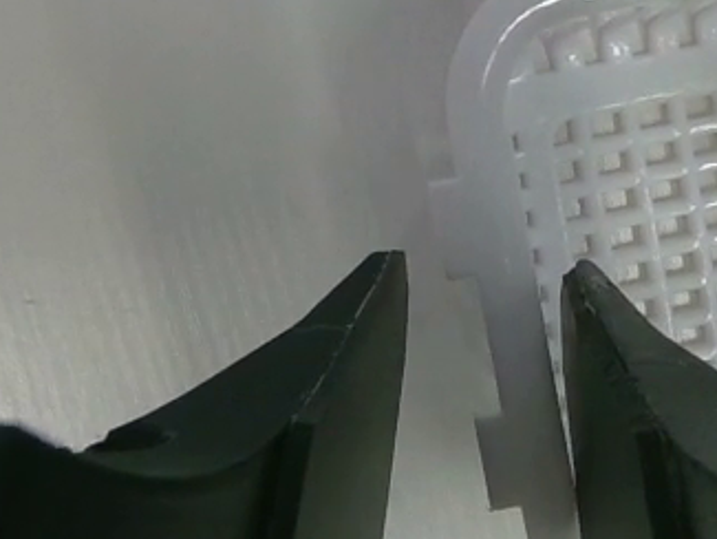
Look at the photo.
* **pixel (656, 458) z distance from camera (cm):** 7.1
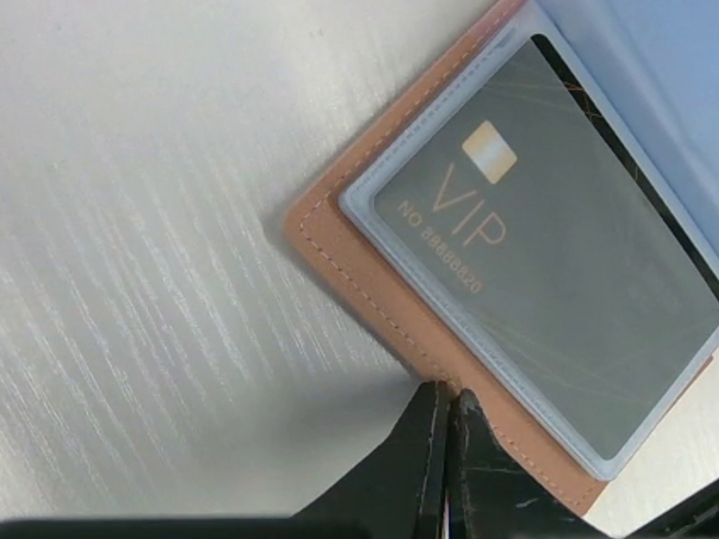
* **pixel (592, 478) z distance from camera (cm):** 15.4
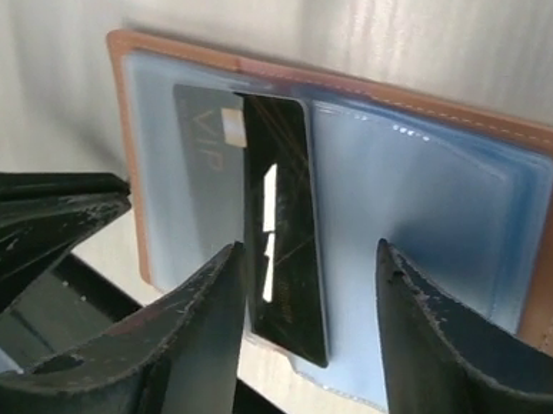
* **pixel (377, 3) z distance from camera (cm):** 12.7
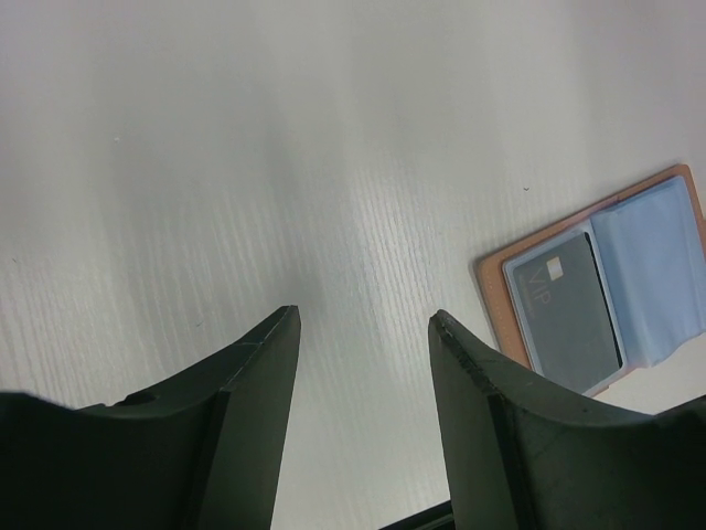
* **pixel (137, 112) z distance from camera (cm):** 17.2
